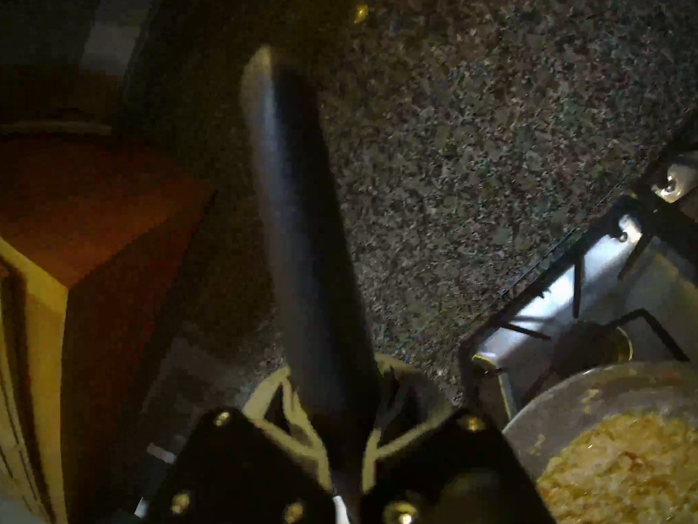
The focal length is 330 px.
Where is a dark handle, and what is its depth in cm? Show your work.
Location: (334, 372)
Edge pixels: (273, 283), (351, 264)
Apparent span = sqrt((351 - 273)**2 + (283 - 264)**2) = 80 px
Real span ~ 2.1 cm
Depth = focal length * real span / apparent span = 330 * 2.1 / 80 = 8.7 cm
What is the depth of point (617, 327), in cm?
29.5
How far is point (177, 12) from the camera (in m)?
0.348
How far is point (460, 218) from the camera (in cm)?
46.2
